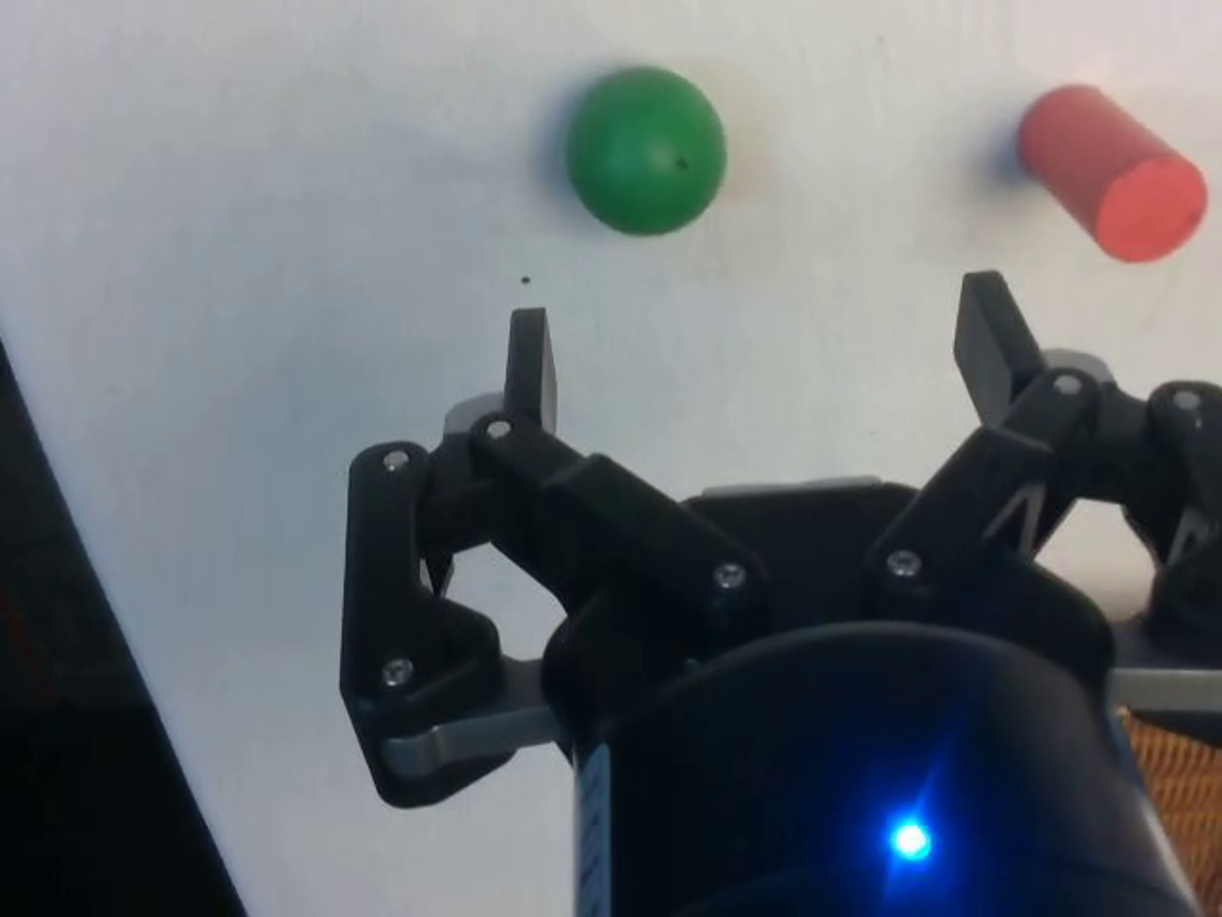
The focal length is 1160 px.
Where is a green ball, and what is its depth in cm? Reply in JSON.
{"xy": [646, 149], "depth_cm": 30.0}
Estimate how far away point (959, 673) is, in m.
0.115
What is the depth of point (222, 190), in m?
0.345
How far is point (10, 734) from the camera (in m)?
1.600
